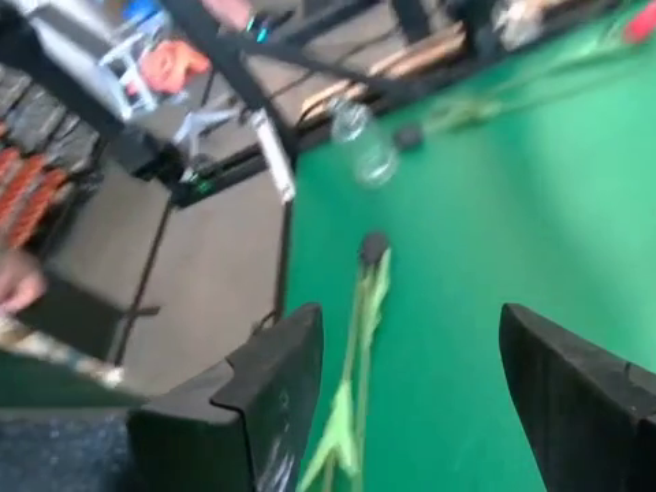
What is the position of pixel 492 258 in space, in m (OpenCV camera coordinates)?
(0.182, 0.014, 0.469)

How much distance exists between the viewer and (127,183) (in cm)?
371.9

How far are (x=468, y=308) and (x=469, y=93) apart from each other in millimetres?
376

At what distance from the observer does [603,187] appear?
0.448 meters

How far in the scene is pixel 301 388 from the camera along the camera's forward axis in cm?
8.5

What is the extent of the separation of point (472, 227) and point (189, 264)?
2184mm

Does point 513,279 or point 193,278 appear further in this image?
point 193,278

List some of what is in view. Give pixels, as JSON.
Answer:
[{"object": "small clear bulb vase", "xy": [360, 140]}]

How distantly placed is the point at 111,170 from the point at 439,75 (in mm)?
4018

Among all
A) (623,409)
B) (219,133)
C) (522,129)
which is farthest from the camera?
(219,133)

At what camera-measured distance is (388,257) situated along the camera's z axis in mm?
523

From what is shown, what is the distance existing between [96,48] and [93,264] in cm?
136.7

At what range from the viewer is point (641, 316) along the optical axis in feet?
1.164

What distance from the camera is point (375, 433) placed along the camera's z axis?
0.425m

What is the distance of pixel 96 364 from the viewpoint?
216.0cm

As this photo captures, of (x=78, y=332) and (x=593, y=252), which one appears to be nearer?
(x=593, y=252)

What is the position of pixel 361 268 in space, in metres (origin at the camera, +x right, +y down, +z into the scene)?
(0.044, 0.029, 0.559)

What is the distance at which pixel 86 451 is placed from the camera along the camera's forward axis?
0.037 m
